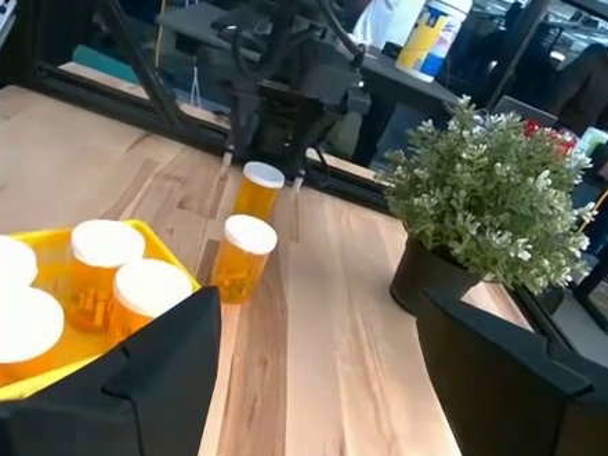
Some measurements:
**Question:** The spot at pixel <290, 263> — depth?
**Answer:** 47.7 cm

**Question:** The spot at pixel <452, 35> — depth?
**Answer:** 112.3 cm

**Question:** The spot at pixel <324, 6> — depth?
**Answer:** 39.8 cm

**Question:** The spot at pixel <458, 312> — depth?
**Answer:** 9.0 cm

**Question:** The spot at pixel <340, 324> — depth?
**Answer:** 42.1 cm

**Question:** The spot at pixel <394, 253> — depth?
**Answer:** 59.2 cm

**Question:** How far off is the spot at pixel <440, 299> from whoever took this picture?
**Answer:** 9.8 cm

